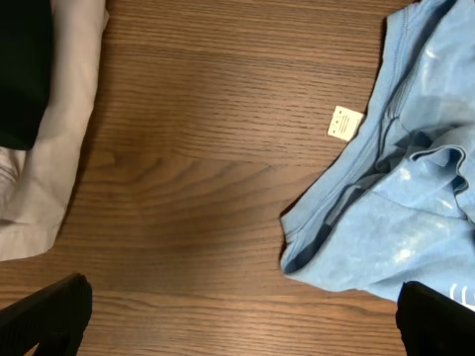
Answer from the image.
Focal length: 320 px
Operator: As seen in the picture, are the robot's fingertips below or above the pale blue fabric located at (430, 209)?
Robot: The robot's fingertips appear below the pale blue fabric located at (430, 209) in the picture.
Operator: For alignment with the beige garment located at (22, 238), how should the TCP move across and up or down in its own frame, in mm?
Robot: The sideways and vertical offset from the gripper's axis to the beige garment located at (22, 238) is 165 millimetres left and 71 millimetres down.
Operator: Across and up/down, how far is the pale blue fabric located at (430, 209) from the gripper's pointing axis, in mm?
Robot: The gripper should go 156 millimetres right and 70 millimetres down.
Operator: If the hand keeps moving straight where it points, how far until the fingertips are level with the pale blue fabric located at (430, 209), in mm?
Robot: 161 millimetres.
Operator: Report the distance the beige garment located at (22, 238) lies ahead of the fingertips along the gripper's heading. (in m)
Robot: 0.121 metres or so.
